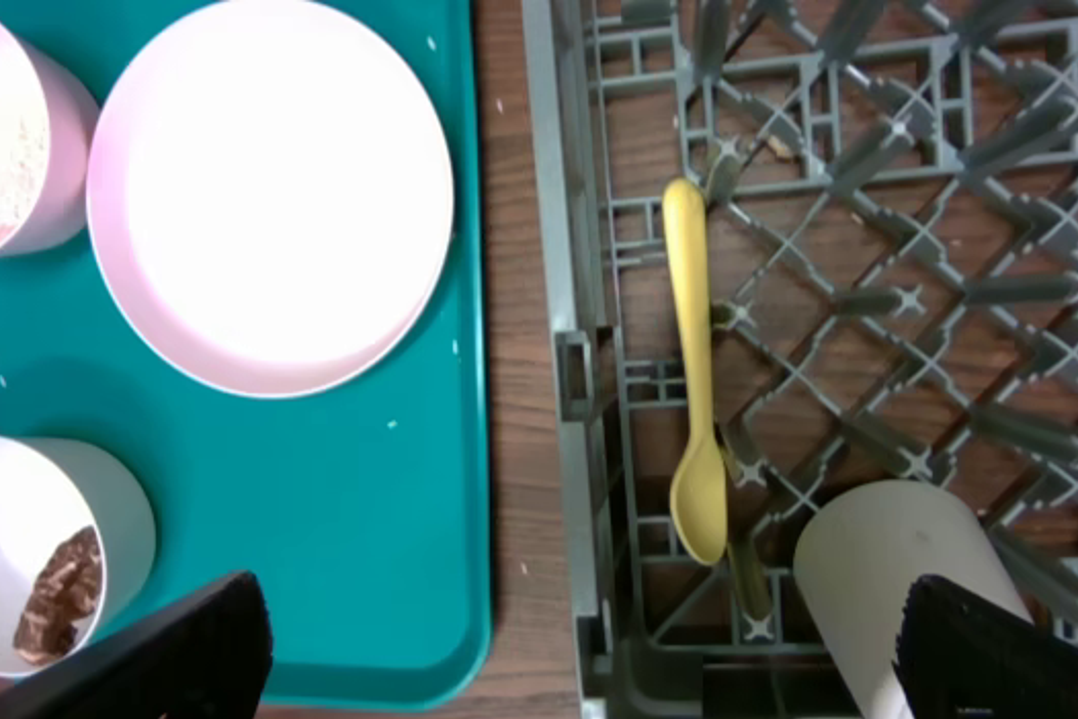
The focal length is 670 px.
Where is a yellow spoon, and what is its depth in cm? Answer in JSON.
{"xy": [699, 513], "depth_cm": 27.2}
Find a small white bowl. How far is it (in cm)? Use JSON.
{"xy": [21, 490], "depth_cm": 34.7}
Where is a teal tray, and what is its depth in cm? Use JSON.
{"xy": [322, 490], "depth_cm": 34.0}
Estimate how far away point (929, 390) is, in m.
0.29
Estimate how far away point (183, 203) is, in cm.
33.3
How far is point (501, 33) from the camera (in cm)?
30.9
